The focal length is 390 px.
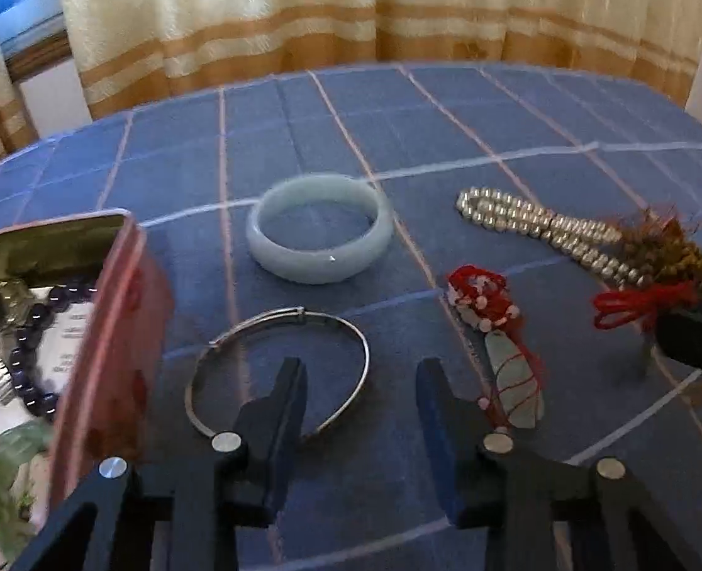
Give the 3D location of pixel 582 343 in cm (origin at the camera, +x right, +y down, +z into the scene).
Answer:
(10.2, 2.7, 14.8)

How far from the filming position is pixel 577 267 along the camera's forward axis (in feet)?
0.582

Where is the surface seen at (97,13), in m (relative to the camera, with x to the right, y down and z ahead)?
(-0.427, -0.445, 0.417)

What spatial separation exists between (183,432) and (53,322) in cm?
10.2

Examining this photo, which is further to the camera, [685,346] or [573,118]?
[573,118]

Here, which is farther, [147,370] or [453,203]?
[453,203]

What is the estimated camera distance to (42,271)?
6.41 inches

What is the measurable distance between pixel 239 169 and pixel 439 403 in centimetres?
20.1

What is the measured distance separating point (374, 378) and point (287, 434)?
0.061m

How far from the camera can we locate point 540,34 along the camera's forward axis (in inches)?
28.60

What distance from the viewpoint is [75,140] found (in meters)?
0.284

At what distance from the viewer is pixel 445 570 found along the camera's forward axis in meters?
0.095

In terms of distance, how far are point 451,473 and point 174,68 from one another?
2.179 ft

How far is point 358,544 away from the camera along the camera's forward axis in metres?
0.102

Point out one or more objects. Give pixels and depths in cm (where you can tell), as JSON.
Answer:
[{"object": "purple bead bracelet", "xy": [34, 333]}, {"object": "thin silver bangle", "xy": [300, 312]}, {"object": "jade bangle", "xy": [321, 236]}, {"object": "metal watch", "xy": [3, 315]}, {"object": "open pink tin", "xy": [122, 340], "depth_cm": 12.1}]

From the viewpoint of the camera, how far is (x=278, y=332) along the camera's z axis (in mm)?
157

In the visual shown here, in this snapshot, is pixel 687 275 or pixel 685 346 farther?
pixel 687 275

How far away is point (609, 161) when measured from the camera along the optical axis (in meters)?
0.247
